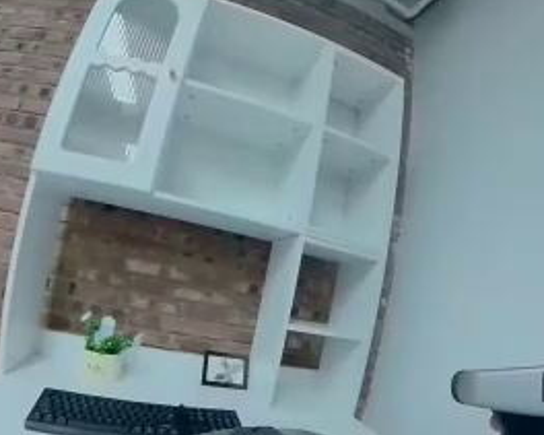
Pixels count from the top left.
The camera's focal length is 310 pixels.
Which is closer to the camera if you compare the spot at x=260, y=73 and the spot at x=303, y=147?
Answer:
the spot at x=303, y=147
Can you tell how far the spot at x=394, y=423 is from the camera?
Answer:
105.6 centimetres
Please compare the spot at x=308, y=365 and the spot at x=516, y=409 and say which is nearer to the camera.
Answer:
the spot at x=516, y=409
